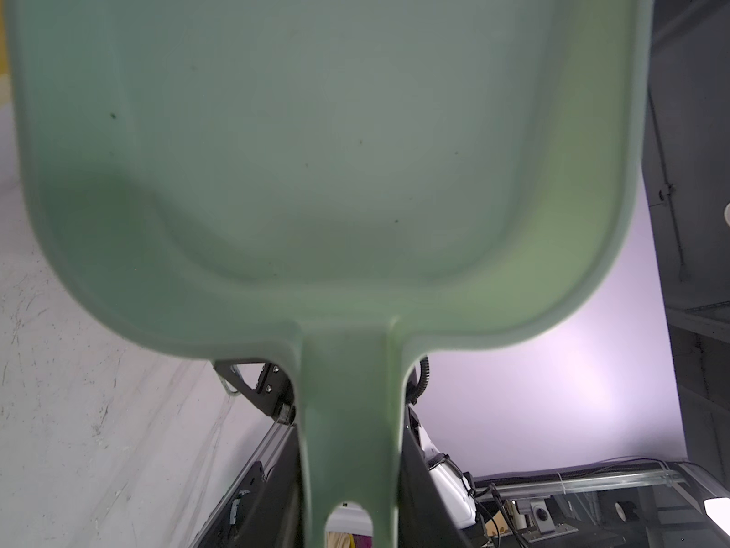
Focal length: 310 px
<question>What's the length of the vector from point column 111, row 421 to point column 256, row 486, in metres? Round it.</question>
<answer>0.34</answer>
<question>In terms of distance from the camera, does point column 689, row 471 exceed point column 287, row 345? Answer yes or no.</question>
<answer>Yes.</answer>
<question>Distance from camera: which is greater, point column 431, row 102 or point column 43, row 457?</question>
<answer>point column 43, row 457</answer>
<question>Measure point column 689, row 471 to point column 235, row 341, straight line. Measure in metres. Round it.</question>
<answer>1.04</answer>
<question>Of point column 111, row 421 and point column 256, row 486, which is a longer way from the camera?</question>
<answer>point column 256, row 486</answer>
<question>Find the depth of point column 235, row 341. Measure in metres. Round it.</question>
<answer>0.07</answer>
